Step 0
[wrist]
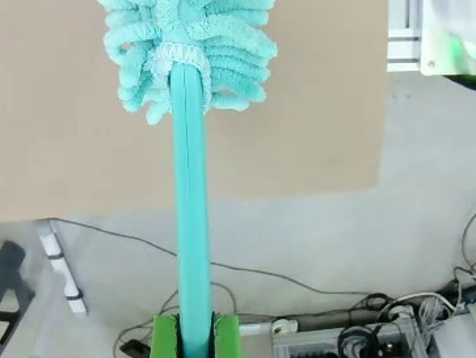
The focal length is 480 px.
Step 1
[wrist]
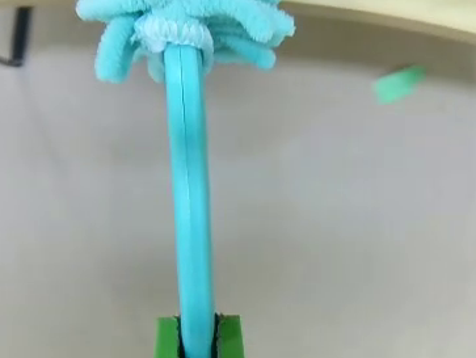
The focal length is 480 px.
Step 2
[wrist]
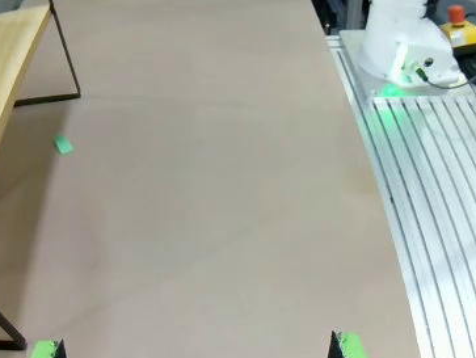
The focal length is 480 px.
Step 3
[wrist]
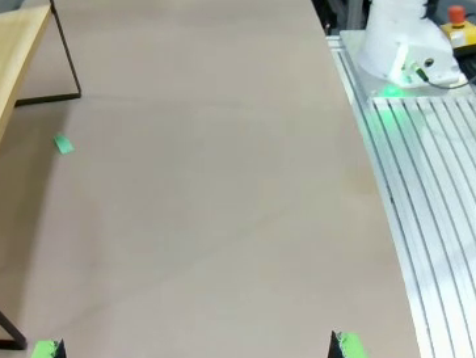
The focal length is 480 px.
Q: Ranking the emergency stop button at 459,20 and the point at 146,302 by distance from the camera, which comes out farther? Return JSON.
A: {"value": "emergency stop button at 459,20"}
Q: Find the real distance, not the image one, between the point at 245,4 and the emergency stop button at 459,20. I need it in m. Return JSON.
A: {"value_m": 0.48}
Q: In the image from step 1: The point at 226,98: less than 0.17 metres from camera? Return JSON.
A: {"value": false}
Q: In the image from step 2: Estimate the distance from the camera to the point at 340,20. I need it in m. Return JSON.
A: {"value_m": 2.18}
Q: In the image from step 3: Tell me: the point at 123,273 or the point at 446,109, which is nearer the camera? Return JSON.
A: {"value": "point at 123,273"}
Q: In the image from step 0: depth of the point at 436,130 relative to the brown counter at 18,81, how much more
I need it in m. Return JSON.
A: {"value_m": 1.02}
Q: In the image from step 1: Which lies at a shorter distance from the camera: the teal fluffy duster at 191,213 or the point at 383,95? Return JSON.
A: {"value": "teal fluffy duster at 191,213"}
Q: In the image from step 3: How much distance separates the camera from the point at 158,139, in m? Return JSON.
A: {"value_m": 0.62}
